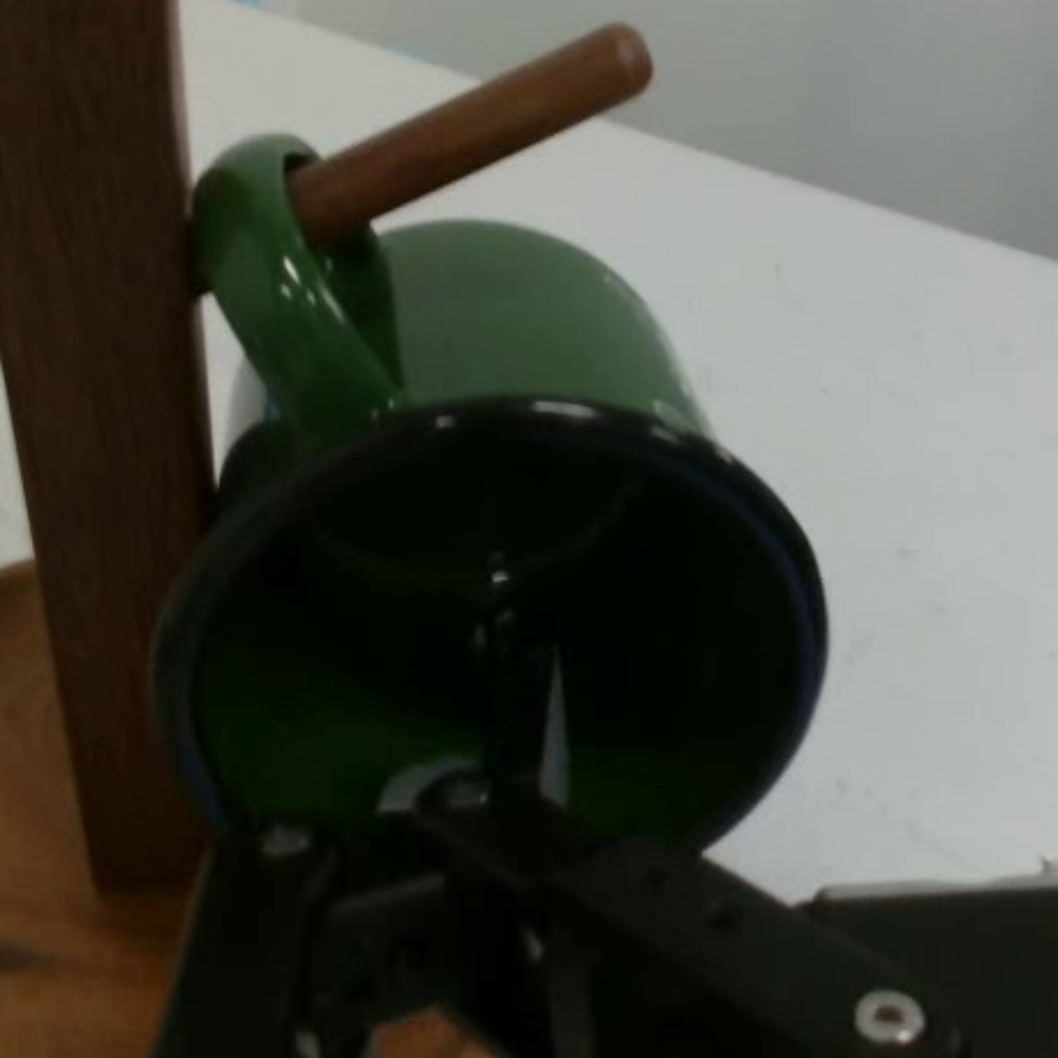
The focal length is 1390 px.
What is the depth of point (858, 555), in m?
0.377
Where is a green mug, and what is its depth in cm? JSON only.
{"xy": [481, 440], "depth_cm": 16.8}
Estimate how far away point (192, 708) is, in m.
0.182
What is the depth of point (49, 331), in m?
0.174
